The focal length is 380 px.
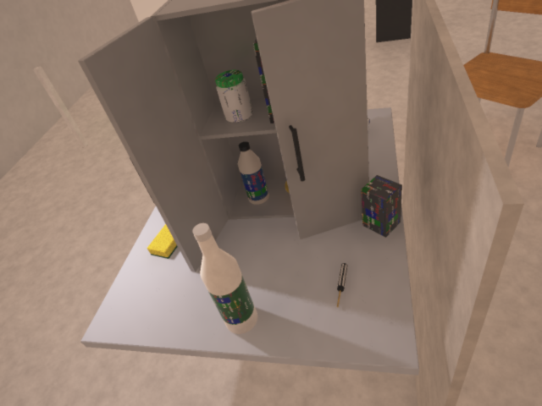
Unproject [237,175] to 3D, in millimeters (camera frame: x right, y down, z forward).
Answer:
(-106, -87, 1213)

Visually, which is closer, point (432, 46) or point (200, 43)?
point (432, 46)

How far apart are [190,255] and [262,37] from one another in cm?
55.5

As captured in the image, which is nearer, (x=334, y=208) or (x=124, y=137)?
(x=124, y=137)

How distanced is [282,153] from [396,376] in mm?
1016

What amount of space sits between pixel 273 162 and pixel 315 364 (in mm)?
603

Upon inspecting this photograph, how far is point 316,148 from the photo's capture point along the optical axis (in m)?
0.84

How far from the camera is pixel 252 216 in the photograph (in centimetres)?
111.0

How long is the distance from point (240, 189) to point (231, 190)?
0.207 feet

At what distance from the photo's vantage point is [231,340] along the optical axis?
0.84 meters

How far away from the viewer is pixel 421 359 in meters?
1.18

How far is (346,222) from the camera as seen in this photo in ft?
3.34

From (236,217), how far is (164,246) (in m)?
0.22

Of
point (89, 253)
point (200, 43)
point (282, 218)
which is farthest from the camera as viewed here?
point (89, 253)

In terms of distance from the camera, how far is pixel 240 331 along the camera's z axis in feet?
2.76

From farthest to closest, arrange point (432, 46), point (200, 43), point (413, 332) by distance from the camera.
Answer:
1. point (200, 43)
2. point (432, 46)
3. point (413, 332)

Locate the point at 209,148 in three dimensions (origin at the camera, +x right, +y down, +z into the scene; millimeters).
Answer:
(-160, -142, 997)

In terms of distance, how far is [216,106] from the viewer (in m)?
1.04

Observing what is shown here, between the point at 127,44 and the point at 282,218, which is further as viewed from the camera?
the point at 282,218

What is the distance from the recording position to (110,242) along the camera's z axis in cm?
222.6

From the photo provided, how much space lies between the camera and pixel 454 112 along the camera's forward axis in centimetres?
63.8

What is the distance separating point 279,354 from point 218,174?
1.634 feet

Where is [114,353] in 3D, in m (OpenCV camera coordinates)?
(-0.685, 0.663, 1.675)
